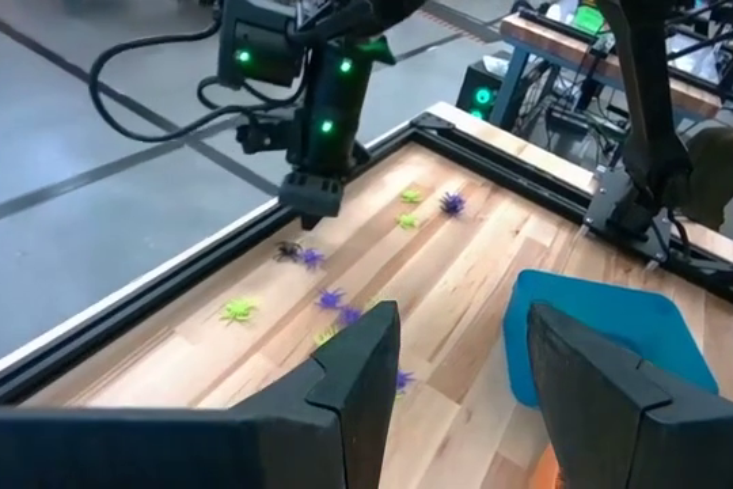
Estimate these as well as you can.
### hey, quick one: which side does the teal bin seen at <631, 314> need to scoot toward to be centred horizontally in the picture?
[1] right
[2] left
[2]

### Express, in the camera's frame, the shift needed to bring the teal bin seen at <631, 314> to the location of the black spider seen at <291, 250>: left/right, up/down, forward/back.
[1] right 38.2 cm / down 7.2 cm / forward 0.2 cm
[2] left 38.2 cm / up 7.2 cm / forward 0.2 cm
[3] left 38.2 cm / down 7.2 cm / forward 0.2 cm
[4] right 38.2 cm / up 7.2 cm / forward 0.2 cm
[2]

